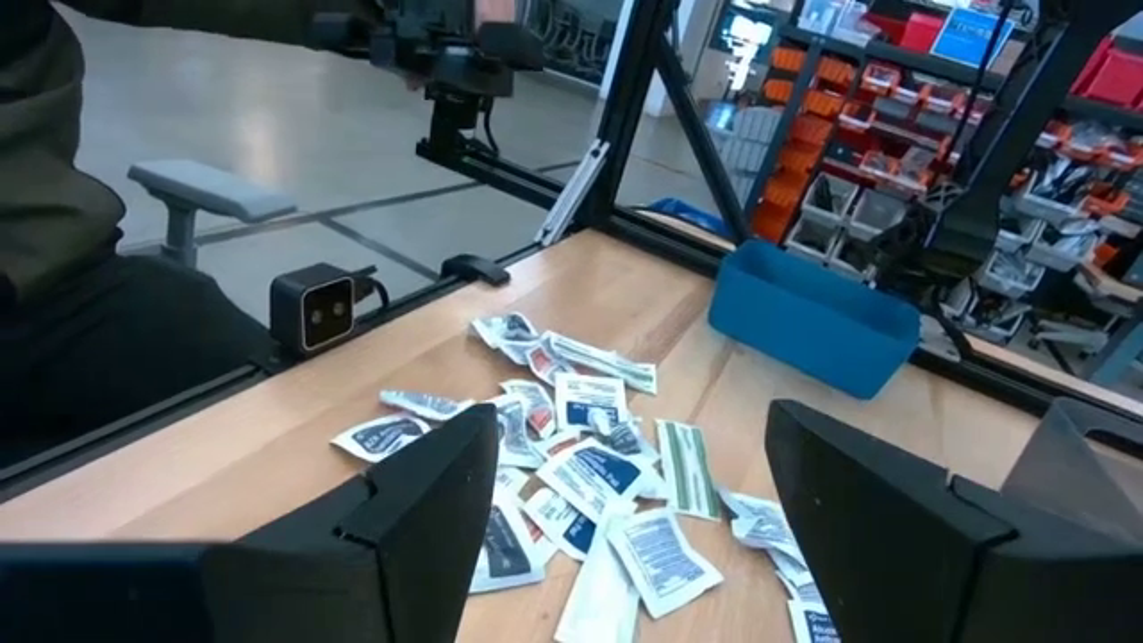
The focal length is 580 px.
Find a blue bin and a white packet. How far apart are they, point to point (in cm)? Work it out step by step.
Blue bin: at (827, 324), depth ≈ 51.7 cm
White packet: at (672, 574), depth ≈ 30.1 cm
Gap across the image ≈ 21.9 cm
Depth gap = 51.7 − 30.1 = 21.6 cm
Distance = √(gap across the image² + depth gap²) = √(21.9² + 21.6²) = 30.8 cm
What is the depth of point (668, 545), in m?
0.315
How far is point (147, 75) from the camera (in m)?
3.274
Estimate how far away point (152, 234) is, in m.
1.845
